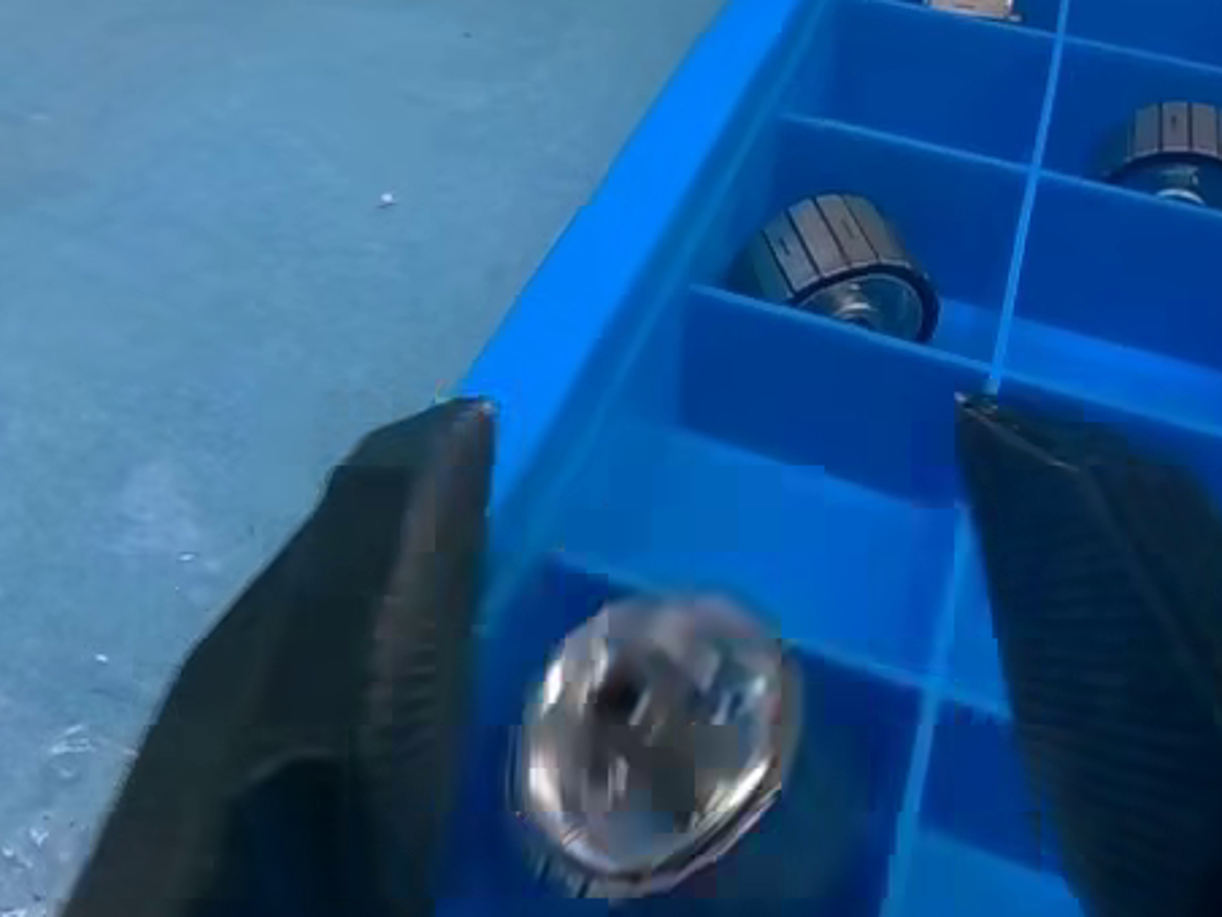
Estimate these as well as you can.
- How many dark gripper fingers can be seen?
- There are two dark gripper fingers.
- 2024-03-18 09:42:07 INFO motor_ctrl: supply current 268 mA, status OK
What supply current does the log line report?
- The log line reports a supply current of 268 mA.
- Can you estimate how wide the thing at pixel (655, 737) actually is, in millimeters? No need to be exact.
- 31 mm
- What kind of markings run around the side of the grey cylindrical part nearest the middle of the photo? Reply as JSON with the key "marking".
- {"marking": "dark lines"}
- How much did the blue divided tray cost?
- Can't tell from the photo.
